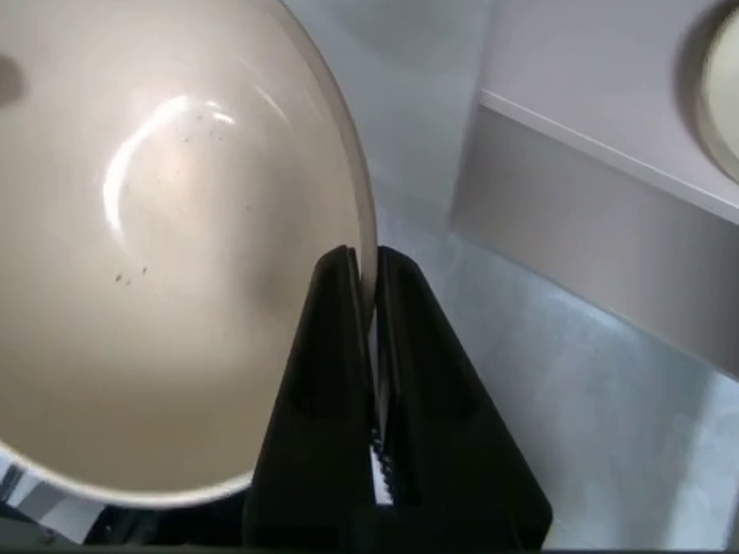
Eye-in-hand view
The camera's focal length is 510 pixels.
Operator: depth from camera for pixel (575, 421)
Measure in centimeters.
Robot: 67.6
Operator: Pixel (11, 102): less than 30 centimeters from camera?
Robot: yes
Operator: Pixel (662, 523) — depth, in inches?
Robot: 25.4
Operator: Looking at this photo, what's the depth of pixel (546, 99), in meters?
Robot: 0.349
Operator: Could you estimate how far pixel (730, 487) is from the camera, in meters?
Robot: 0.635
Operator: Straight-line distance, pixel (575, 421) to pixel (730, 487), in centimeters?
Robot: 17.8
